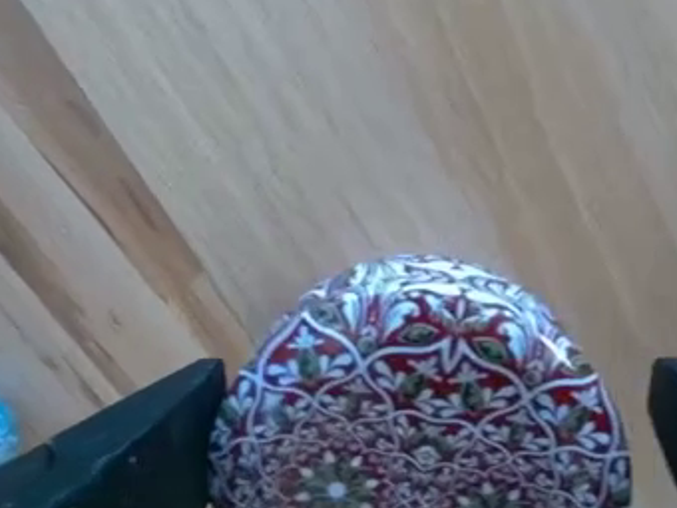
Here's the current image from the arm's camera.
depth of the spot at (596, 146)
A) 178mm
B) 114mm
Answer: B) 114mm
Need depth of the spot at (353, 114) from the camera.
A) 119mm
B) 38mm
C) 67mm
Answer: A) 119mm
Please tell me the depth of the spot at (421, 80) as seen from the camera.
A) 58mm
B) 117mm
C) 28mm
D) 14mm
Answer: B) 117mm
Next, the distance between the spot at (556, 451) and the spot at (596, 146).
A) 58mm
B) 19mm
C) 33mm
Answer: A) 58mm
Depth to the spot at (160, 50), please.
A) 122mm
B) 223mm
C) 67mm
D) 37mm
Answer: A) 122mm
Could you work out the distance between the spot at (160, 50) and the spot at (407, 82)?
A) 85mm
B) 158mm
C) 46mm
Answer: C) 46mm
